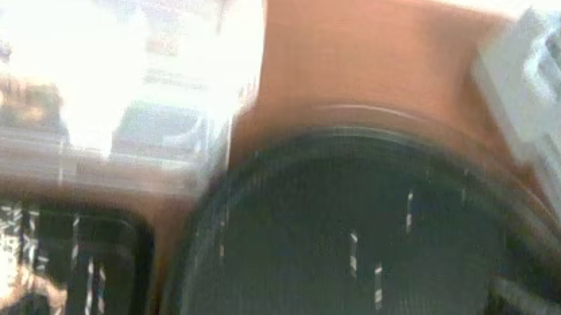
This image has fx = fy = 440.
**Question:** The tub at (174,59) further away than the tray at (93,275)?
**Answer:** yes

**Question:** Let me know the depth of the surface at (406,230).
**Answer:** 35.8 centimetres

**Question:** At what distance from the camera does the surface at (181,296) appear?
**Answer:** 27.0 centimetres

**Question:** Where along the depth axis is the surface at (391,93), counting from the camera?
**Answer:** 45.7 centimetres

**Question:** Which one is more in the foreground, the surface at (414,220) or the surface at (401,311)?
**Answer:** the surface at (401,311)

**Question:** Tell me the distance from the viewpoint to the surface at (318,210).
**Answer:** 34.1 centimetres

